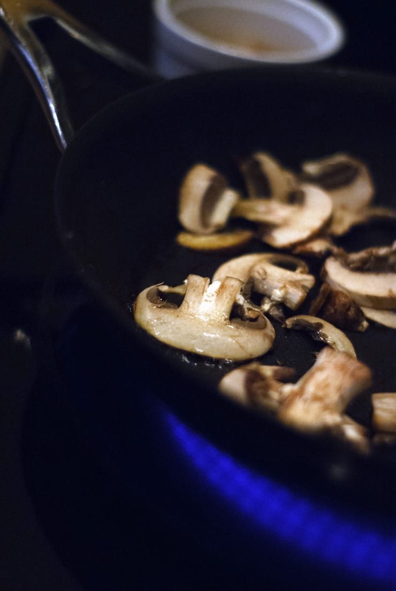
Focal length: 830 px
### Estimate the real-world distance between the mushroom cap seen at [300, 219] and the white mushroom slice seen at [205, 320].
That's roughly 7.0 cm.

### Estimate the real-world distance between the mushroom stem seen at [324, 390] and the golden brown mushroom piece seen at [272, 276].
That's roughly 5.9 cm.

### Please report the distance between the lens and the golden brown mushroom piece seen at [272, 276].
Its depth is about 28.3 cm.

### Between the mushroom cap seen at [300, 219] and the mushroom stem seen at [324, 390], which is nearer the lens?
That's the mushroom stem.

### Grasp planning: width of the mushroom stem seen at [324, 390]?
I'd estimate 1.5 cm.

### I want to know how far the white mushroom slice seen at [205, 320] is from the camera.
I'd estimate 26.0 cm.

